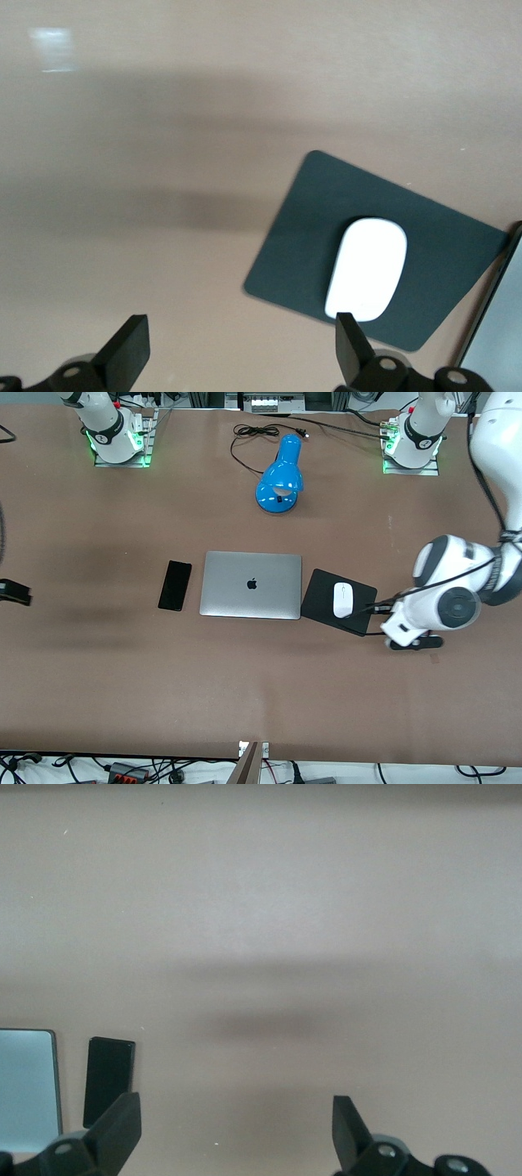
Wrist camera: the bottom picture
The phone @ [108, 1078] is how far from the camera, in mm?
528 mm.
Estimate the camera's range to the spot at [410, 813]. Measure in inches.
19.1 in.
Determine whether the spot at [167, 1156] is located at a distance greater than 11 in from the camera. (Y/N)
Y.
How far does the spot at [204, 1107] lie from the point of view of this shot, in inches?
21.5 in.
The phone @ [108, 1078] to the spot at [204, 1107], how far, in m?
0.164 m.
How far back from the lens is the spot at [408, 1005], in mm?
523 mm.
